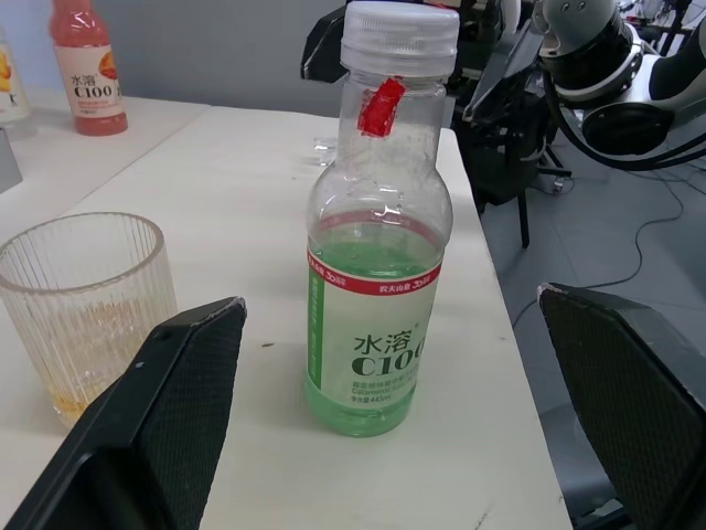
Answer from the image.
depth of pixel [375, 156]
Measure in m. 0.16 m
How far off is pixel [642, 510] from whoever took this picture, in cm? 7 cm
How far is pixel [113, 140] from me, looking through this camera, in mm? 555 mm
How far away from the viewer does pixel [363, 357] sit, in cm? 19 cm
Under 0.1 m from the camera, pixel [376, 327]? no
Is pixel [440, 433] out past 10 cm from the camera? yes
